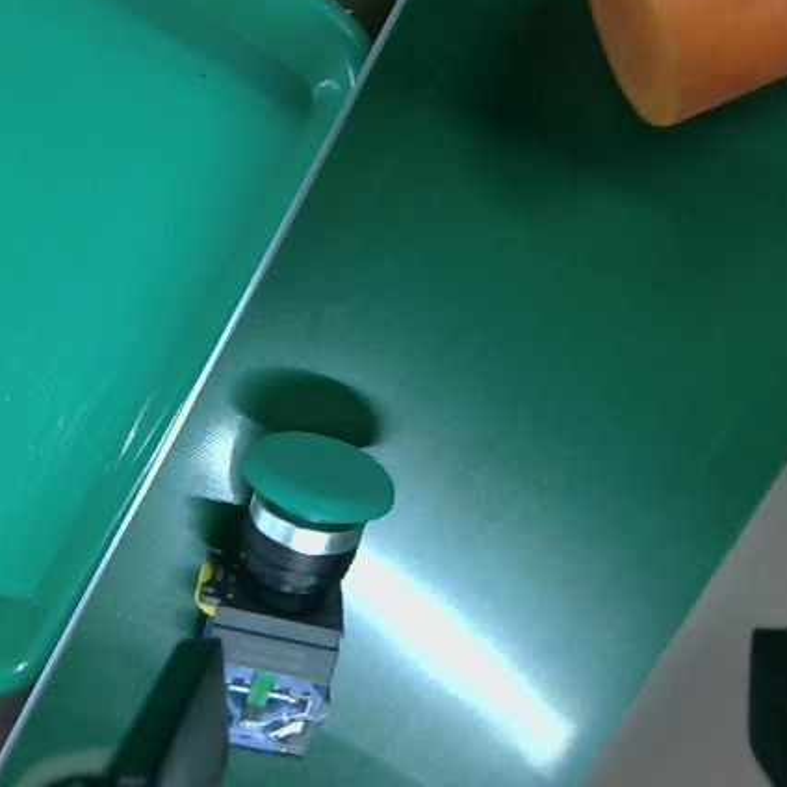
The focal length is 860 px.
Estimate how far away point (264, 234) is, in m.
0.270
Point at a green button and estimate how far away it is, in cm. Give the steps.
Position in the image: (312, 476)
Opposite edges: (245, 455), (393, 504)
Apparent size = √((393 − 245)² + (504 − 455)²) = 156 px
True size ≈ 3.9 cm
Depth = focal length × true size ÷ apparent size = 860 × 3.9 ÷ 156 = 21.5 cm
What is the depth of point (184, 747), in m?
0.121
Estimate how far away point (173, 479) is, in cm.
22.8
